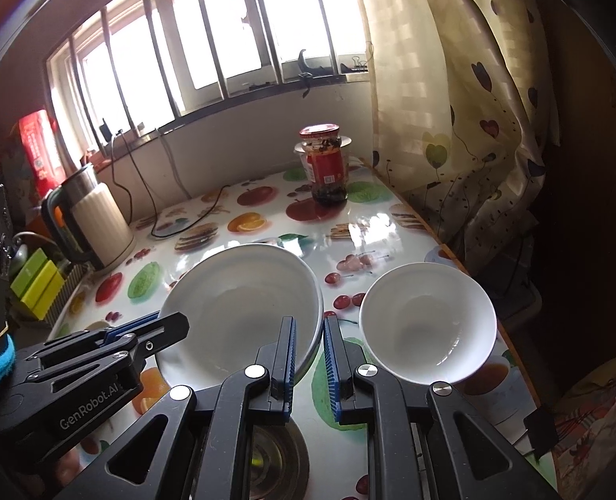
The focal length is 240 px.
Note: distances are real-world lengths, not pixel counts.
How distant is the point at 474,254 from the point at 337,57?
0.56 meters

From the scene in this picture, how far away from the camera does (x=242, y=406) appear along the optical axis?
58mm

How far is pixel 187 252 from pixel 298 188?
264mm

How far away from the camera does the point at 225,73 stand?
1.524 feet

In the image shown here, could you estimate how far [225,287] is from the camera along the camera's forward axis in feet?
0.55

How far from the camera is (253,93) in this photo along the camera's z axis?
498 mm

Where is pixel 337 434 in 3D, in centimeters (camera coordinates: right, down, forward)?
(2.4, 14.9, 15.5)

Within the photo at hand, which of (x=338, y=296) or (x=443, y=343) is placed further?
(x=338, y=296)

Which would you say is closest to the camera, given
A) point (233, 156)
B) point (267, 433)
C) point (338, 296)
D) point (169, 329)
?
point (169, 329)

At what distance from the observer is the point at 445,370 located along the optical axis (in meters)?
0.15

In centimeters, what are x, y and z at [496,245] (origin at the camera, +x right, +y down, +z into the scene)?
(40.4, -1.4, 40.7)

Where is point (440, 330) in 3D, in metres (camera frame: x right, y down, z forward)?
(0.119, 0.071, 0.186)

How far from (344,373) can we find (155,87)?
73.9cm

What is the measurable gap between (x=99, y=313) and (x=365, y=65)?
2.778 feet

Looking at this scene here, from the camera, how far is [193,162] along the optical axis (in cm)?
57.4

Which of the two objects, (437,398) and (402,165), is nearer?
(437,398)

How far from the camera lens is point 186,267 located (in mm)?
366

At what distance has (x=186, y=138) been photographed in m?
0.53

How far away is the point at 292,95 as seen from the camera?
509mm

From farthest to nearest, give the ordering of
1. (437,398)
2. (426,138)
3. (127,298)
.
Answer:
(426,138)
(127,298)
(437,398)

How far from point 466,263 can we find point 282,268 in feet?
1.52

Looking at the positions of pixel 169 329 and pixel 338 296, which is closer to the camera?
pixel 169 329

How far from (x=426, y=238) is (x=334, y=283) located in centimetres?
14.7
